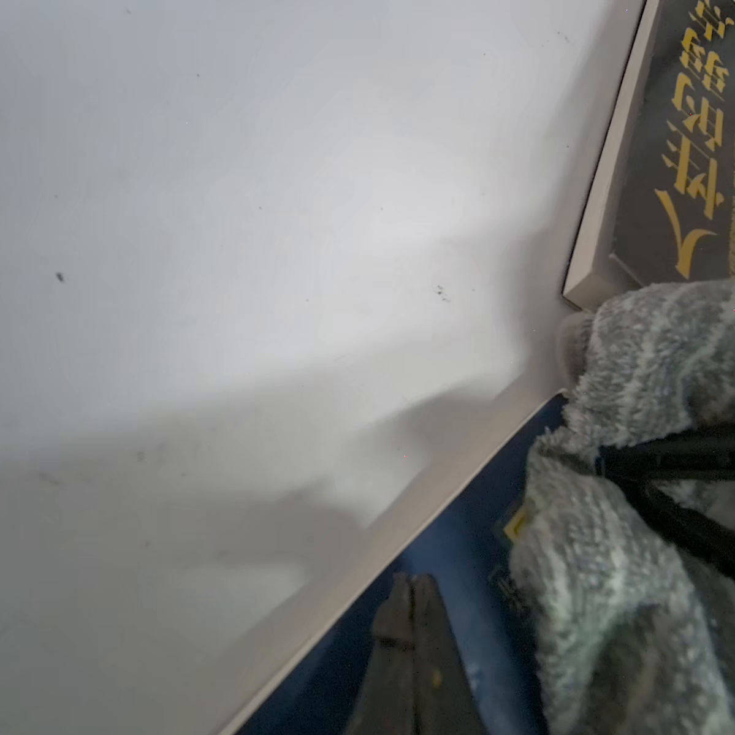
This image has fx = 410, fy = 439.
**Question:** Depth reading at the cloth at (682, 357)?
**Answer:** 9.7 centimeters

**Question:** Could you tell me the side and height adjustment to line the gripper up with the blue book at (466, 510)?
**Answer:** right: 1.5 centimeters, up: 0.3 centimeters

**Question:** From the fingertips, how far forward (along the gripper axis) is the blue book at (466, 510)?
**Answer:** 2.1 centimeters

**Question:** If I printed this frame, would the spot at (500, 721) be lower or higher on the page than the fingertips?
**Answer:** lower

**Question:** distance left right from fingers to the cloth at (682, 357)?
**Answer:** right: 6.4 centimeters

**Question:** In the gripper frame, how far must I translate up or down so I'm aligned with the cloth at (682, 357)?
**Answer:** up: 4.5 centimeters

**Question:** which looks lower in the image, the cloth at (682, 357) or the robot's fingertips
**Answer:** the robot's fingertips

